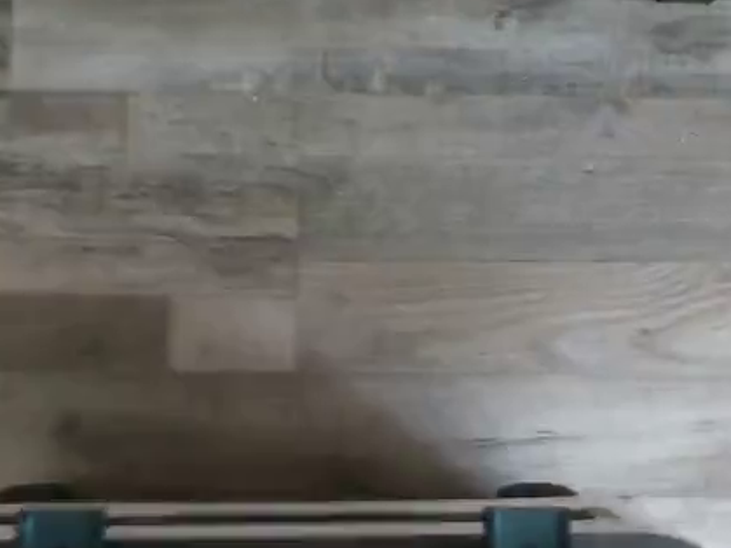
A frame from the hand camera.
The direct distance between the surface at 670,140 and the surface at 274,142 works out to 341mm.
From where the picture was taken, the surface at 51,109 is about 880mm away.
The depth of the surface at 253,431 is 890mm.
The camera is separated from the surface at 274,142 by 892mm.
